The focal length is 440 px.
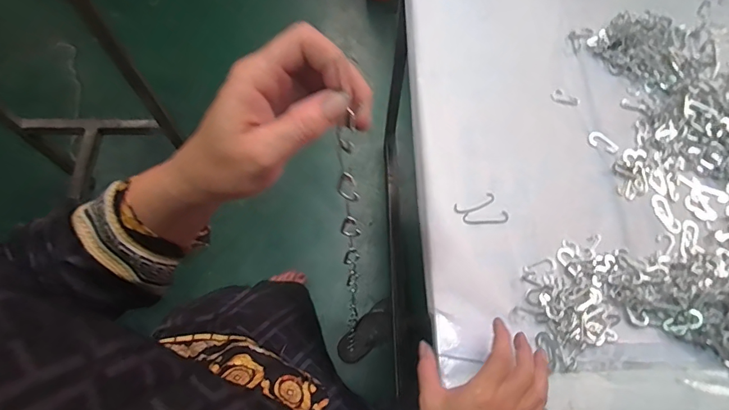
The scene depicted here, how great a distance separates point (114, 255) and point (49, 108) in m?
1.761

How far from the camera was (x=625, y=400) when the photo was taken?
45.3cm

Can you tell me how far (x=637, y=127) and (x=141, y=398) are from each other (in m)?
0.630

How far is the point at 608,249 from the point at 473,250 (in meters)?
0.157

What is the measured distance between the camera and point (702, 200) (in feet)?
1.784

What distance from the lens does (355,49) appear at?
1.621 metres

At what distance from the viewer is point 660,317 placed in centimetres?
47.7

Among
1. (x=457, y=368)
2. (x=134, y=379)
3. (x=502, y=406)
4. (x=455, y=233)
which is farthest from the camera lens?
(x=455, y=233)

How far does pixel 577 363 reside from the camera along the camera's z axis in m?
0.465

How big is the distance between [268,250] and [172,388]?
3.397ft

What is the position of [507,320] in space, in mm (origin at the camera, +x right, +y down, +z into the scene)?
(156, 127, 482)

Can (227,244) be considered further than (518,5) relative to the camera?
Yes

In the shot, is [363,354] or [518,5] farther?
[363,354]

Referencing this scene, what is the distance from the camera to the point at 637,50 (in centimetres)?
62.0

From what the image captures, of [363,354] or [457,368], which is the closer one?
[457,368]

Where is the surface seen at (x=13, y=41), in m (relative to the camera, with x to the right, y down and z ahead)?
(-1.136, -0.529, 1.428)

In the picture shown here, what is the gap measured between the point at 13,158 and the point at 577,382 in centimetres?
139.4

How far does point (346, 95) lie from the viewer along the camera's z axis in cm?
24.2

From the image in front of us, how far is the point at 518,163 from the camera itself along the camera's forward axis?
0.561 meters

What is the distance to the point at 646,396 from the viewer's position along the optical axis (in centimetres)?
45.6

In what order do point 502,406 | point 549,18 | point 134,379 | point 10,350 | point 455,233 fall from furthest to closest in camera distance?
point 549,18 > point 455,233 > point 502,406 > point 134,379 > point 10,350

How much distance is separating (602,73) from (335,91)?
0.538m

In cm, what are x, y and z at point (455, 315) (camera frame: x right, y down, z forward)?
(10.0, 12.3, 48.9)
